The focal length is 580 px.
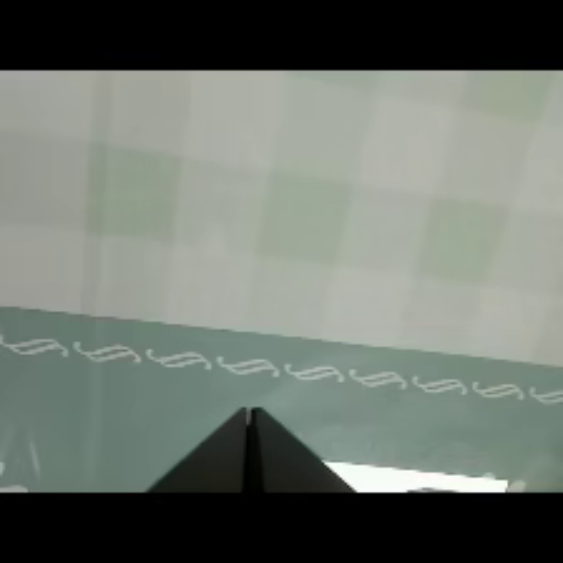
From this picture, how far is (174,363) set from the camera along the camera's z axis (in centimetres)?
30.4

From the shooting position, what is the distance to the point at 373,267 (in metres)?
0.30

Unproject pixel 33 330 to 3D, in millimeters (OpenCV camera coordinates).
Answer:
(-105, 9, 286)

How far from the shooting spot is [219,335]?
30.1 centimetres

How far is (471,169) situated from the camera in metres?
0.28

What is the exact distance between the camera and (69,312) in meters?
0.28

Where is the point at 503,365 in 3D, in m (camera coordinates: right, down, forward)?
(0.150, 0.031, 0.333)

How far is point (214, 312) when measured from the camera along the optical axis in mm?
296

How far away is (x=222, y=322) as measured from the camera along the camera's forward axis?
0.30m

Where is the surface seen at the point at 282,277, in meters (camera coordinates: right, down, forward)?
(0.019, -0.018, 0.293)

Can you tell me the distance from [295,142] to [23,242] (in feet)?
0.44

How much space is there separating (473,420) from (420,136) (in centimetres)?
17.5

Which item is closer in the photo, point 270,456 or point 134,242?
point 270,456

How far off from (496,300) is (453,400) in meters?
0.07

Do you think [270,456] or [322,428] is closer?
[270,456]

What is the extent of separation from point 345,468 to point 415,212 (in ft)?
0.52

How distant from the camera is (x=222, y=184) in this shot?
0.27m

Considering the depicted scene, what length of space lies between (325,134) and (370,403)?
0.503 feet

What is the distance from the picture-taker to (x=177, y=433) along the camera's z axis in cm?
32.2
